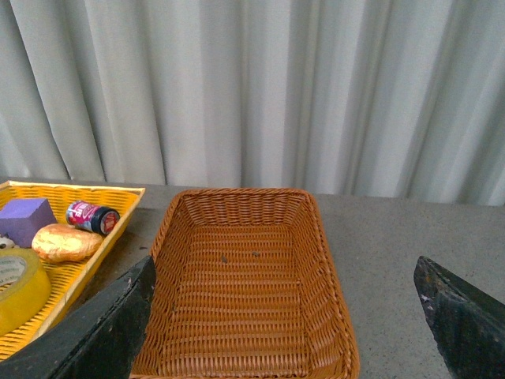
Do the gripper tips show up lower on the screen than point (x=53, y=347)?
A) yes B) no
B) no
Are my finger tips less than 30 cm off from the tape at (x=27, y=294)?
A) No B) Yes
A) No
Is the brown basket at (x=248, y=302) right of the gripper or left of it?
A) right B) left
B) left
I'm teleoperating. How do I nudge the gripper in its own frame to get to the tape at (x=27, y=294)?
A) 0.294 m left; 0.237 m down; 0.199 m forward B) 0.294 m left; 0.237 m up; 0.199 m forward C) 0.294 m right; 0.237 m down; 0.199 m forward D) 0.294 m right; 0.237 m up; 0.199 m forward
A) 0.294 m left; 0.237 m down; 0.199 m forward
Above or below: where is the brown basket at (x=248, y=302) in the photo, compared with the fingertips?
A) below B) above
A) below
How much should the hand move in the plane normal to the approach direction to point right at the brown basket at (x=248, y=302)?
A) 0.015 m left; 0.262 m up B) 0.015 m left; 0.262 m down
B) 0.015 m left; 0.262 m down
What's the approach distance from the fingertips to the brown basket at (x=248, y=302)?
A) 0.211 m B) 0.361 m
A) 0.211 m
